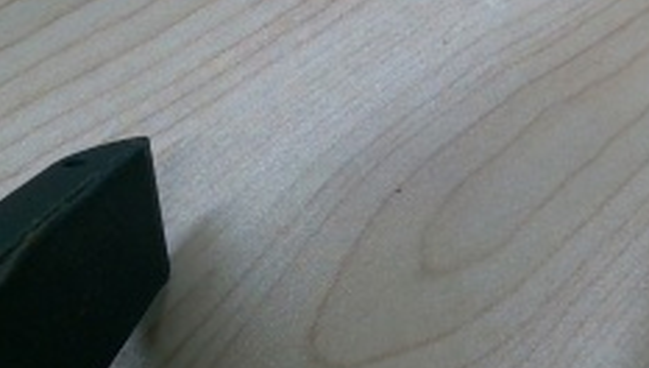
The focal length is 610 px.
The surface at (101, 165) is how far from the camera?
The camera sees the surface at (101, 165) at a depth of 9 cm.
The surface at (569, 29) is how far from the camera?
The camera sees the surface at (569, 29) at a depth of 13 cm.
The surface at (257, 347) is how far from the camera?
The camera sees the surface at (257, 347) at a depth of 12 cm.
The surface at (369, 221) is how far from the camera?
The camera sees the surface at (369, 221) at a depth of 12 cm.
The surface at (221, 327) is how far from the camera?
The camera sees the surface at (221, 327) at a depth of 12 cm.
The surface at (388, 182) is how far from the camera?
The camera sees the surface at (388, 182) at a depth of 13 cm.
